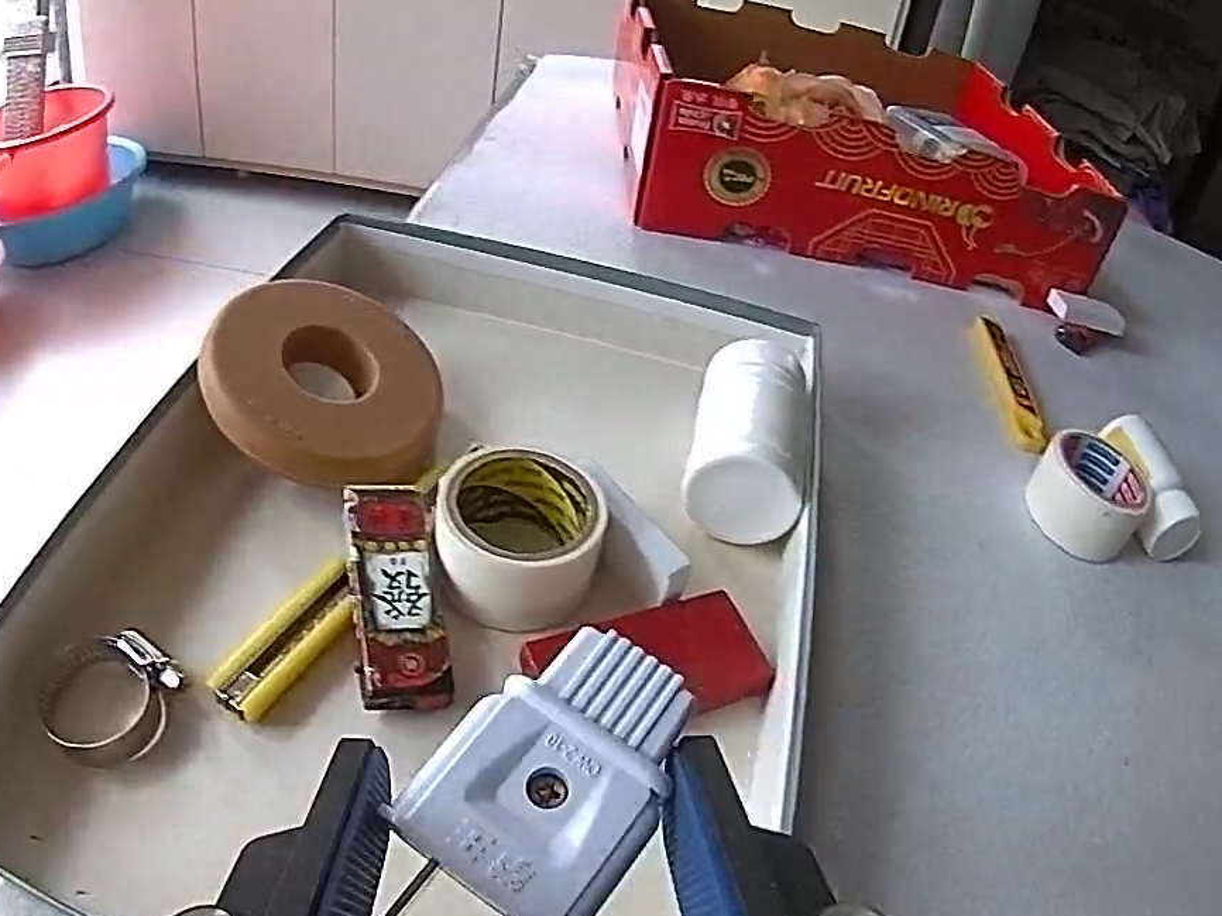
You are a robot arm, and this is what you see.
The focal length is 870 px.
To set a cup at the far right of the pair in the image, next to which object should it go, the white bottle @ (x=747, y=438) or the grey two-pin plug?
the white bottle
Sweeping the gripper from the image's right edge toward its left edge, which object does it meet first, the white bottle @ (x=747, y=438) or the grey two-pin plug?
the white bottle
